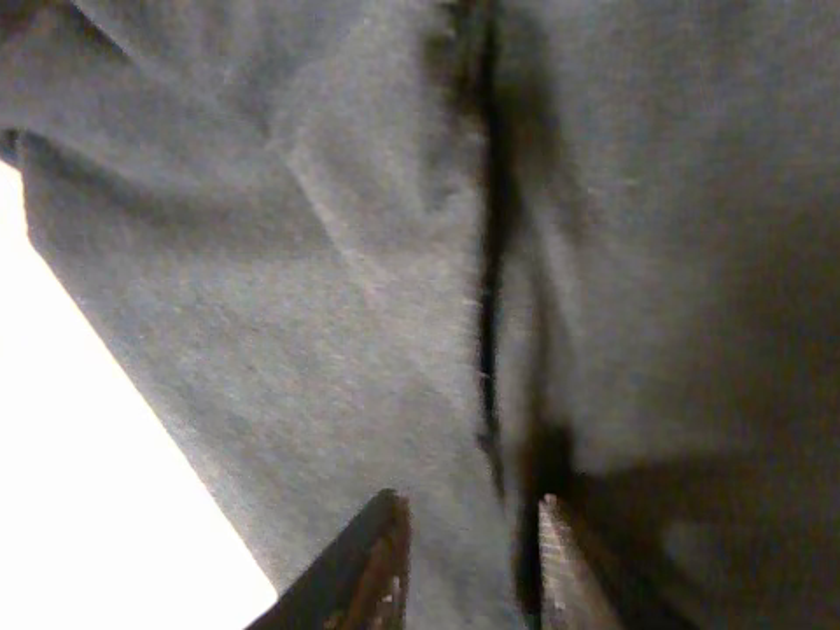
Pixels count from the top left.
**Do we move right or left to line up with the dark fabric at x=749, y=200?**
right

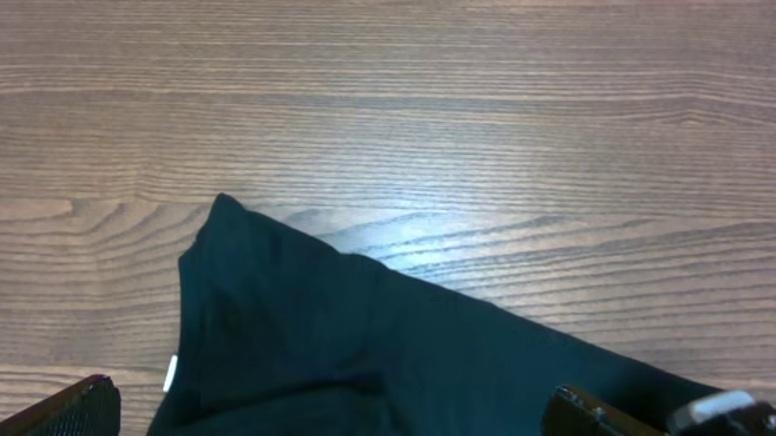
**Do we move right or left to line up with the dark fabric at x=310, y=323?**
left

